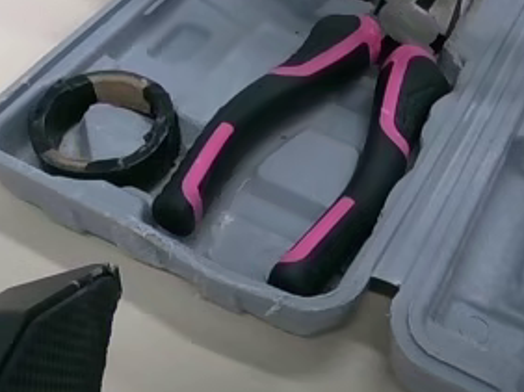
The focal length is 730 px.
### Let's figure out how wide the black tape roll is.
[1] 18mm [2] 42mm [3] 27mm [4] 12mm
[2] 42mm

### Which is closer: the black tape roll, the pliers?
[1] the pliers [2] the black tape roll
[2] the black tape roll

